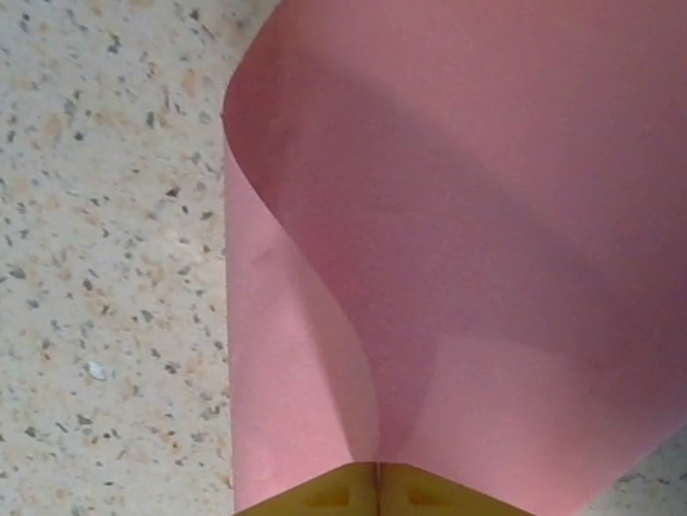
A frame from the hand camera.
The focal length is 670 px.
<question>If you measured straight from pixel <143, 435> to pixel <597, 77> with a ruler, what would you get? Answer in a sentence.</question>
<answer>Measured in 3D, the distance from pixel <143, 435> to pixel <597, 77> is 12.0 cm.</answer>
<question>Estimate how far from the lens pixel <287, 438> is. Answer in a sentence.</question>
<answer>From the look of it, pixel <287, 438> is 13.7 cm from the camera.</answer>
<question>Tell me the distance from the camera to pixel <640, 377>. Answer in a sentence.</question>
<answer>From where the picture was taken, pixel <640, 377> is about 10.8 cm away.</answer>
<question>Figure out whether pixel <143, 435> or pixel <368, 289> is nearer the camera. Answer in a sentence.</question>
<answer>Of pixel <368, 289> and pixel <143, 435>, the shallower in depth is pixel <368, 289>.</answer>
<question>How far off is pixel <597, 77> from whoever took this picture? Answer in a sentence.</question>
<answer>The estimated depth of pixel <597, 77> from the camera is 10.2 cm.</answer>
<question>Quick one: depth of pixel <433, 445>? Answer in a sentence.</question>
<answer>Measured from the camera, pixel <433, 445> is 12.4 cm away.</answer>
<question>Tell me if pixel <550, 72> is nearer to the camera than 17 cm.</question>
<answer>Yep.</answer>
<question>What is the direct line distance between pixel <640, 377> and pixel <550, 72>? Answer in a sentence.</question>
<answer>Pixel <550, 72> lies at a distance from pixel <640, 377> of about 5.2 cm.</answer>
